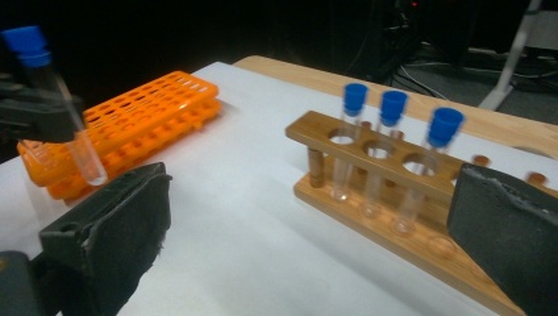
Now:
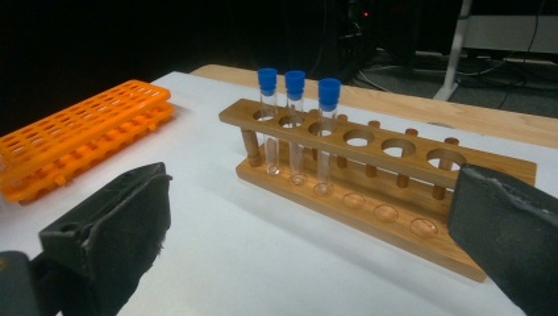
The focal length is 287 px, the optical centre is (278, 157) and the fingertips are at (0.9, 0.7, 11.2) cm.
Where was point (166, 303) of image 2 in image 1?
out of view
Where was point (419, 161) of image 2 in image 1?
out of view
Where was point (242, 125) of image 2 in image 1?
[312, 144]
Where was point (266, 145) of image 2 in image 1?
[336, 167]
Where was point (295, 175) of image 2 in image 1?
[365, 204]
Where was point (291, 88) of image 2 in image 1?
[387, 112]
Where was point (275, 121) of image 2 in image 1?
[357, 146]
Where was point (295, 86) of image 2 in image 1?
[393, 110]
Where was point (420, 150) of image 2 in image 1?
out of view
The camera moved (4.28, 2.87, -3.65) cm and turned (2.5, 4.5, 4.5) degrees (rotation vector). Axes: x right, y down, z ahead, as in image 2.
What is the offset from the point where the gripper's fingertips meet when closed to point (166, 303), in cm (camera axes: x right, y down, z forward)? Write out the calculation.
Same point in image 1: out of view, so can't triangulate
Estimated depth ≈ 22.5 cm
Right of the camera = (x - centre x) × depth / focal length = (166 - 278) × 22.5 / 287 = -8.8 cm
Down from the camera = (y - centre y) × depth / focal length = (303 - 157) × 22.5 / 287 = 11.4 cm
Offset = (right, down, depth) - fingertips = (-8.8, 11.4, 22.5) - (0.9, 0.7, 11.2) = (-9.7, 10.7, 11.3) cm
Between the fingers? no
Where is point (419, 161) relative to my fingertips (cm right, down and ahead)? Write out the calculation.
Same point in image 1: out of view, so can't triangulate
Estimated depth ≈ 18.5 cm
Right of the camera = (x - centre x) × depth / focal length = (419 - 278) × 18.5 / 287 = 9.1 cm
Down from the camera = (y - centre y) × depth / focal length = (161 - 157) × 18.5 / 287 = 0.3 cm
Offset = (right, down, depth) - fingertips = (9.1, 0.3, 18.5) - (0.9, 0.7, 11.2) = (8.2, -0.4, 7.3) cm
Between the fingers? no
